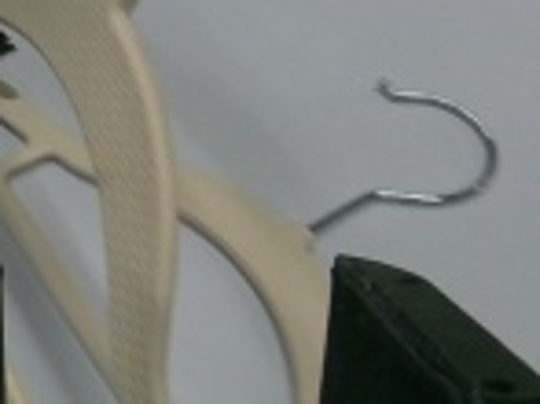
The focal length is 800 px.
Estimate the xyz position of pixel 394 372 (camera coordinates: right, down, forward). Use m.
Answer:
(0.012, 0.018, 0.086)

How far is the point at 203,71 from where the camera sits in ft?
0.957

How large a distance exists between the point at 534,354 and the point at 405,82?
0.107 meters

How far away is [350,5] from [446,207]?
9.9cm

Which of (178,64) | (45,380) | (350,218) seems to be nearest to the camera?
(45,380)

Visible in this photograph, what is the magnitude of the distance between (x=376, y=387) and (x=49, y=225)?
0.566 feet

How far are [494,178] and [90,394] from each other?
14.4 cm

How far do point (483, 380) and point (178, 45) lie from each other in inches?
9.52

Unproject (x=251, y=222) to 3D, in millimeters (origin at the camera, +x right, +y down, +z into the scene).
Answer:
(-7, 6, 250)

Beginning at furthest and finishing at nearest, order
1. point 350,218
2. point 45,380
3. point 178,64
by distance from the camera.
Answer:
point 178,64 → point 350,218 → point 45,380

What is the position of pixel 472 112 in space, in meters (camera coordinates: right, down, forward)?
(0.065, -0.029, 0.290)

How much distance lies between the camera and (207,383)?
0.215 metres

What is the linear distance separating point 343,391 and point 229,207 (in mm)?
158

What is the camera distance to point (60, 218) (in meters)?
0.244

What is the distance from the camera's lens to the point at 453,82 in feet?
0.977

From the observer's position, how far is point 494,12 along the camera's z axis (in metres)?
0.323

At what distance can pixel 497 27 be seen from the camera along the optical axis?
0.318 meters

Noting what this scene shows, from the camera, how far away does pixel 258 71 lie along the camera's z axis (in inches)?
11.57

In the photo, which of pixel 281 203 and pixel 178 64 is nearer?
pixel 281 203

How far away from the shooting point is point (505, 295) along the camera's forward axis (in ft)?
0.800

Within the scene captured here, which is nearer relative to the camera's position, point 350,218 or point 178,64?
point 350,218

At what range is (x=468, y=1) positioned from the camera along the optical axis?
1.070 ft
